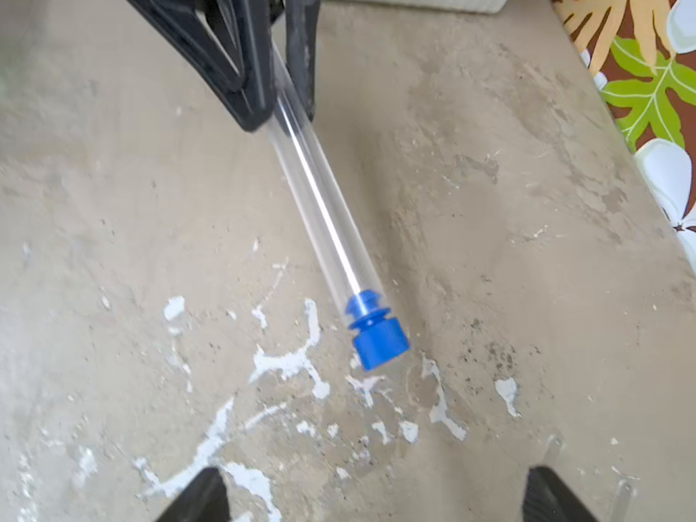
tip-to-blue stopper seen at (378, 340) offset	Right by 0.0 centimetres; up by 0.4 centimetres; forward by 4.1 centimetres.
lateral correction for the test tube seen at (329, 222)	Left.
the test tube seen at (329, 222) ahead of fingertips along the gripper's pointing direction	6.6 centimetres.
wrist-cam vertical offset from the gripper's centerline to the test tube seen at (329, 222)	Up by 2.7 centimetres.
